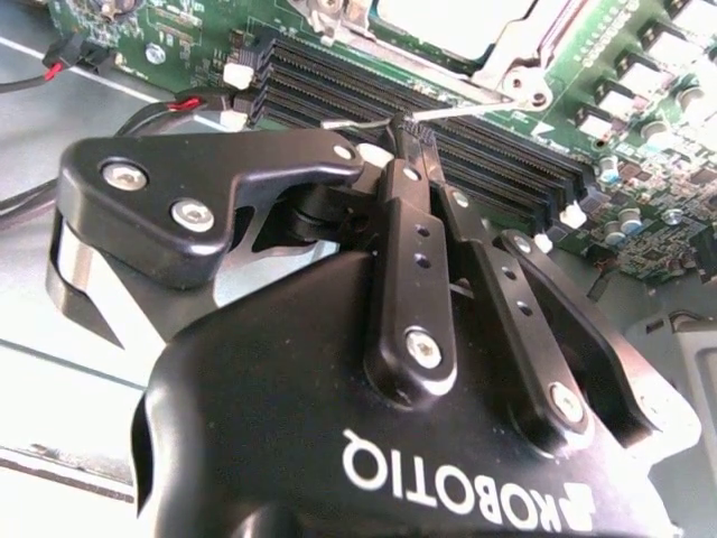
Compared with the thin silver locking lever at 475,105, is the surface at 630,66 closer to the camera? yes
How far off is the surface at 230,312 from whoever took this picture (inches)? Looks like 2.5 inches.
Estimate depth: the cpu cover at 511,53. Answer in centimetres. I'd say 14.5 centimetres.
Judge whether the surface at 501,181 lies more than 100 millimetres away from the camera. yes
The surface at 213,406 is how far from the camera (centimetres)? Around 5.1 centimetres.
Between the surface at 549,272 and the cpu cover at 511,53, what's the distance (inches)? Straight line: 3.3 inches.
